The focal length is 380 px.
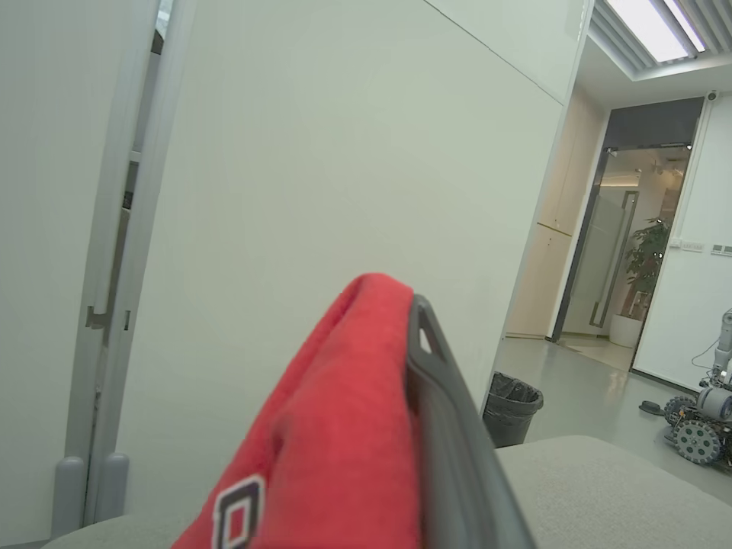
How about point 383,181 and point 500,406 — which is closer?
point 383,181

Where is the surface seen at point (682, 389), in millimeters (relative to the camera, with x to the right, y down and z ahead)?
(2699, 982, 2963)

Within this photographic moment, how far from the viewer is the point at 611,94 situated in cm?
387.6

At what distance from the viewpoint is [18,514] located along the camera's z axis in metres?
0.610

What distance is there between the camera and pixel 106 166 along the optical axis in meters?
0.590

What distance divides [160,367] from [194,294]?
0.465 feet

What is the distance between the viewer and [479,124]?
0.932 meters

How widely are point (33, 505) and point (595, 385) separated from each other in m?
3.133

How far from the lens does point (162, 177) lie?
0.629 meters

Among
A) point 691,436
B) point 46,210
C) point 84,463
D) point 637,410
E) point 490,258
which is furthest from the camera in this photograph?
point 637,410

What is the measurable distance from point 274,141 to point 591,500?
834 millimetres

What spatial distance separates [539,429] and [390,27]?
1822 mm

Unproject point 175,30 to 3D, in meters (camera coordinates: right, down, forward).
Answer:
(-0.301, -0.386, 0.598)

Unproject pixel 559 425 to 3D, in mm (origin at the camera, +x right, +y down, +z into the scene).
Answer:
(1014, 793, 1891)

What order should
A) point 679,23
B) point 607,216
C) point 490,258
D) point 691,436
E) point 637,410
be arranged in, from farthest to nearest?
point 607,216 → point 679,23 → point 637,410 → point 691,436 → point 490,258

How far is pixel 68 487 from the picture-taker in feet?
2.064

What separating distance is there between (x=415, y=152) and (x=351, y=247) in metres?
0.268

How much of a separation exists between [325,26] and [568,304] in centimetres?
406.4

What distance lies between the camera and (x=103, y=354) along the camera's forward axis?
0.640 meters

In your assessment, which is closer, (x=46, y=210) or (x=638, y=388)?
(x=46, y=210)

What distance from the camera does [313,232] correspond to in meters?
0.768

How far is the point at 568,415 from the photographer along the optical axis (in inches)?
80.49

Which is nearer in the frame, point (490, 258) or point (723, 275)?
point (490, 258)
